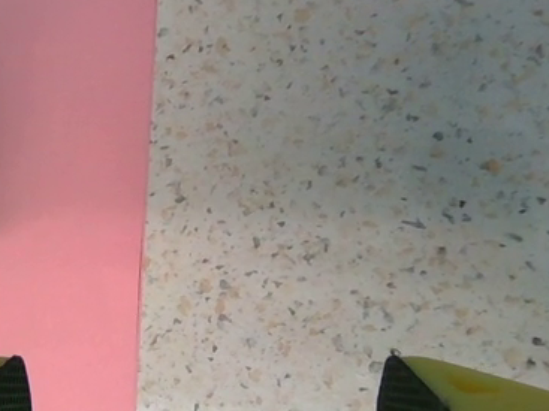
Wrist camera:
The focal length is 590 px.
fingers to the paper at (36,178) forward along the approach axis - 0.10 meters
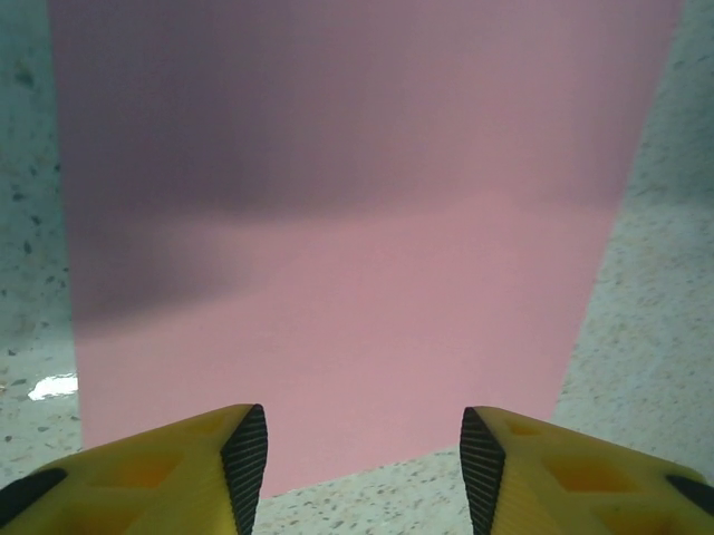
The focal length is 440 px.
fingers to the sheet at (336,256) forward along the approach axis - 0.05 meters
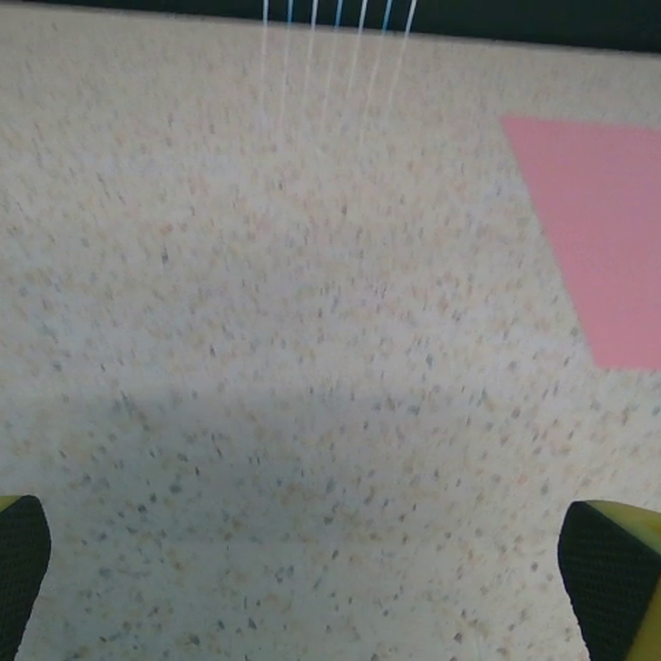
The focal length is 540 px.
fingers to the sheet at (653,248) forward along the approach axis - 0.21 meters
